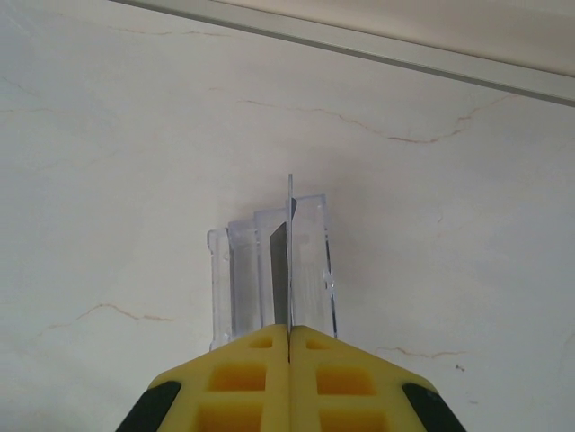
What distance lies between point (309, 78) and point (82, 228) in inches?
10.03

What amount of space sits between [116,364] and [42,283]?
10.7 centimetres

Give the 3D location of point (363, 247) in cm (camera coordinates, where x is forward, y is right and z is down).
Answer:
(28.7, 6.3, 2.5)

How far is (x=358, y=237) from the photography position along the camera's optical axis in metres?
0.289

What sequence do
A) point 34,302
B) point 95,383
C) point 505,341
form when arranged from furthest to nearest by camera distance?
point 34,302
point 95,383
point 505,341

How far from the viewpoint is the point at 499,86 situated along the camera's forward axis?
294mm

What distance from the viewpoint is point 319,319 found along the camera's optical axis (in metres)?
0.277

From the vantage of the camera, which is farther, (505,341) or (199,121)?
(199,121)

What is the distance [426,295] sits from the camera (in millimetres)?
272

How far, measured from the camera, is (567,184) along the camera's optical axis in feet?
0.892

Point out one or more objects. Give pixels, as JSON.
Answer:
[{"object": "dark credit card", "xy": [279, 271]}, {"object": "clear rack", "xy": [235, 271]}]

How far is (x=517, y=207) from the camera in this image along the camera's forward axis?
275mm

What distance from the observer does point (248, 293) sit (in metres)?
0.292

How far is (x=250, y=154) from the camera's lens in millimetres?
319

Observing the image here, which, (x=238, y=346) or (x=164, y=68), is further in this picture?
(x=164, y=68)

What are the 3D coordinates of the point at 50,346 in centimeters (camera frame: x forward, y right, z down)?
(31.2, -21.0, 11.6)

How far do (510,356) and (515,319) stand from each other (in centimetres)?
2.7

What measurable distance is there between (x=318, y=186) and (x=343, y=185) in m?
0.021
